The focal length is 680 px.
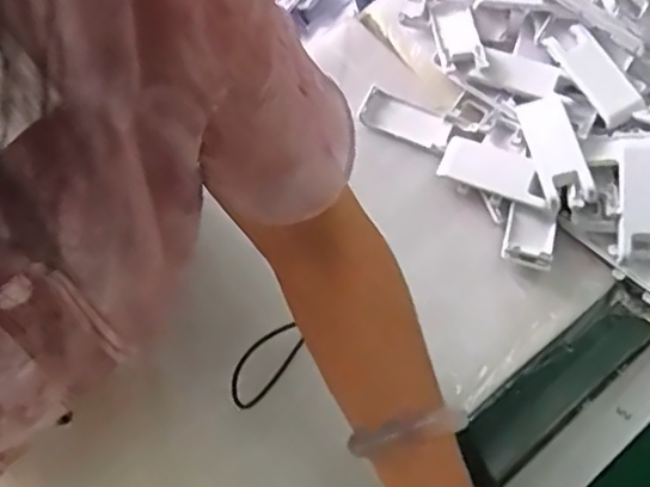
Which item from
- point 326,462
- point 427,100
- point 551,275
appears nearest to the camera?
point 326,462

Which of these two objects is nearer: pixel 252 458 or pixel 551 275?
pixel 252 458

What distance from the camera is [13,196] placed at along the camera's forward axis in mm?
268

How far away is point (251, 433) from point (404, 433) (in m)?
0.158

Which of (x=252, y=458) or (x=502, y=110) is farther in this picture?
(x=502, y=110)

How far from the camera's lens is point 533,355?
0.547 metres

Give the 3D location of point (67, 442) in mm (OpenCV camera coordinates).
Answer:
(-190, 147, 506)

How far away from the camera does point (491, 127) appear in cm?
59.5

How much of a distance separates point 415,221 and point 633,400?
22.6cm

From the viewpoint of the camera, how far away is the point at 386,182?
61.2 centimetres

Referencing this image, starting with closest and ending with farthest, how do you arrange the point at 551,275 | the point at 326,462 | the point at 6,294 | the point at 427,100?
the point at 6,294
the point at 326,462
the point at 551,275
the point at 427,100

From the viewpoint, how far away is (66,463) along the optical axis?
1.651ft

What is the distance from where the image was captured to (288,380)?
49.3cm

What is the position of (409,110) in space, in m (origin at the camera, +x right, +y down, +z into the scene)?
(0.078, -0.123, 0.627)

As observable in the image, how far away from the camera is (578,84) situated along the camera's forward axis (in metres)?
0.590

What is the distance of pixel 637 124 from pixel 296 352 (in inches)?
13.52

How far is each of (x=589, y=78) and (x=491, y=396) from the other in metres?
0.287

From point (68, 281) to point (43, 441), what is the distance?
0.247 meters

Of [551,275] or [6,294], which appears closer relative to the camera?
[6,294]

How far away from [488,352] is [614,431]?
0.364 feet

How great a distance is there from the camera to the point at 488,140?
592mm

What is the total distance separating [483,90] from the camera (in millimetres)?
603

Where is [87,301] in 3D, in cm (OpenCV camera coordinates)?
(-11.8, 2.9, 34.0)
